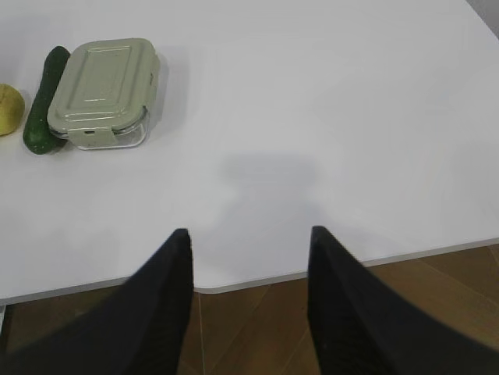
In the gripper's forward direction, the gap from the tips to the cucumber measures 33.5 cm.
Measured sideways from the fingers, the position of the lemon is 27.2 cm to the left.
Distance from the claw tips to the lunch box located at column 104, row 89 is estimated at 34.8 cm.
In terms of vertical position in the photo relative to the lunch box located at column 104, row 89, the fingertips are further down.
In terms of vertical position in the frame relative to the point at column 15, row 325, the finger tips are further up.
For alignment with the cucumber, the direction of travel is left.
